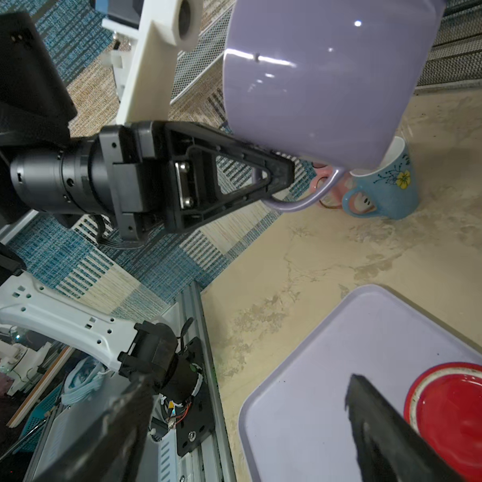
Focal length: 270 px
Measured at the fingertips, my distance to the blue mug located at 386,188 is 15 inches.
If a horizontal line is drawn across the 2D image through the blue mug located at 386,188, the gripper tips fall below it.
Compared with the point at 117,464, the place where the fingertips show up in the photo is higher.
